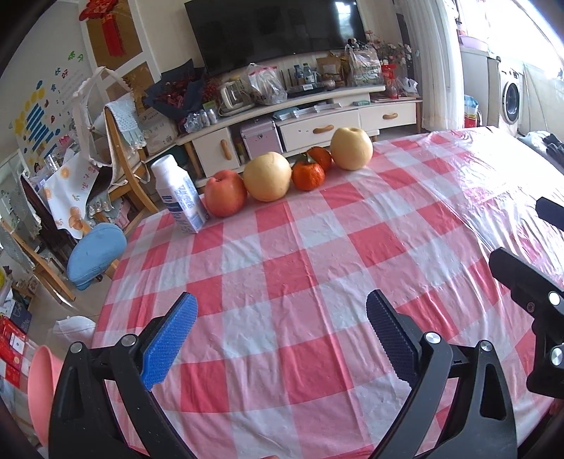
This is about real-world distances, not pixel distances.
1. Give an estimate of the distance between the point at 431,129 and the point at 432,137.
approximately 134.1 centimetres
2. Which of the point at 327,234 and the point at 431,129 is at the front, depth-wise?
the point at 327,234
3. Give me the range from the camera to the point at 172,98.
approximately 101.9 centimetres
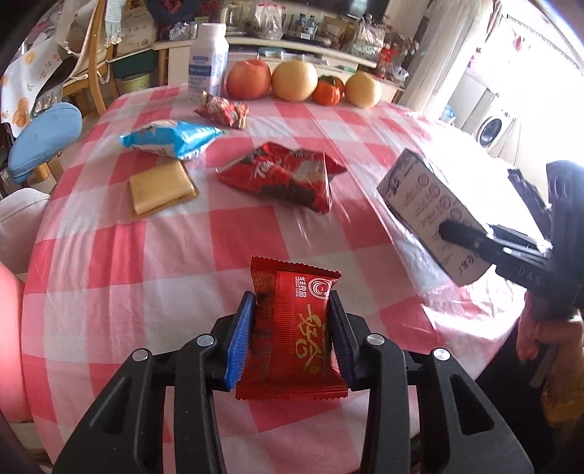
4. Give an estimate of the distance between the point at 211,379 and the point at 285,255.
approximately 11.7 centimetres
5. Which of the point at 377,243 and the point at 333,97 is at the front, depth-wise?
the point at 377,243
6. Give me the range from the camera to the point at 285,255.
approximately 17.1 centimetres
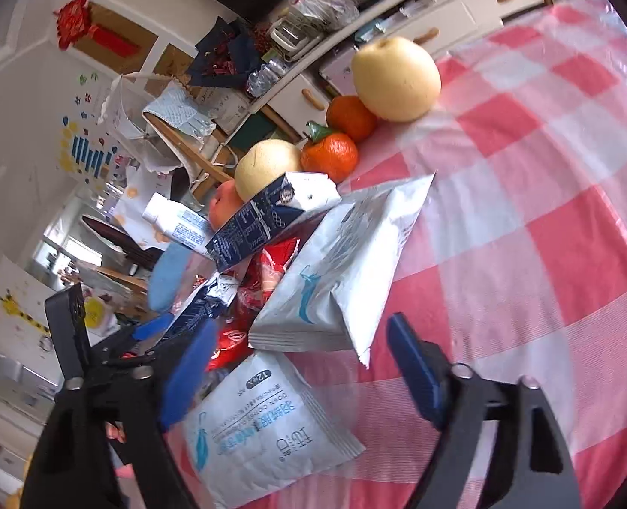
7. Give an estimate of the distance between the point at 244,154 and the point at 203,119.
approximately 35.5 centimetres
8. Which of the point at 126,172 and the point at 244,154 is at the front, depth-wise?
the point at 126,172
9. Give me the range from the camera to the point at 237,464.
approximately 12.3 centimetres
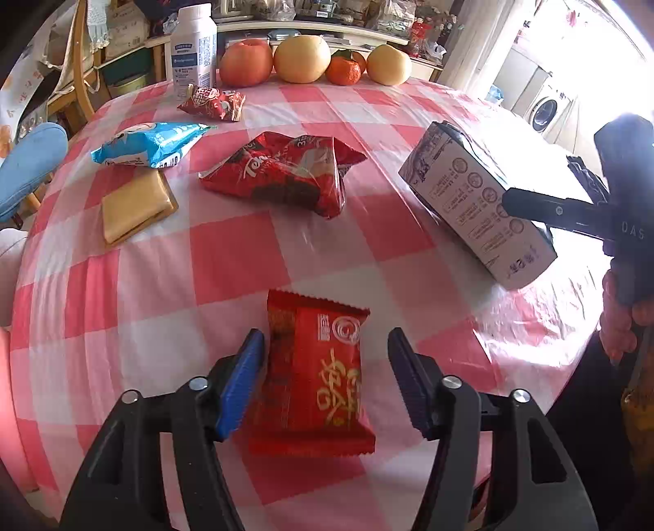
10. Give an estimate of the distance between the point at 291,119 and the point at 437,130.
approximately 15.6 centimetres
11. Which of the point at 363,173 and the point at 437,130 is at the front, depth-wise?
the point at 437,130
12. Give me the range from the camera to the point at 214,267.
approximately 13.7 centimetres
